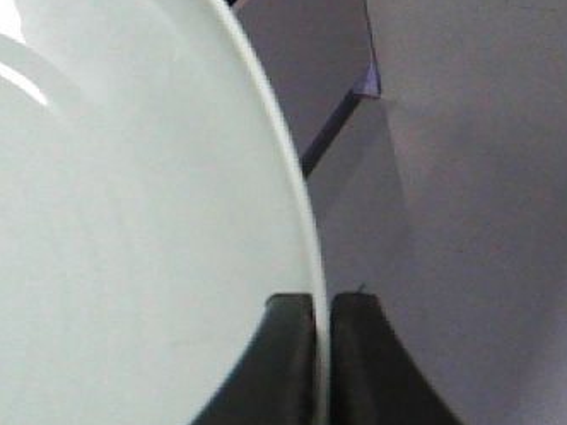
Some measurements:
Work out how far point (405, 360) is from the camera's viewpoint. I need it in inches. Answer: 3.7 in.
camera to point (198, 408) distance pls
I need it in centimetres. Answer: 15.8 cm.
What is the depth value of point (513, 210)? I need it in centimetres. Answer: 149.6 cm.
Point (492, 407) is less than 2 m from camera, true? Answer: Yes.
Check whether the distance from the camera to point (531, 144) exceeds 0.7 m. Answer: Yes.
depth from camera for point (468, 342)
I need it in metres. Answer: 1.341 m.
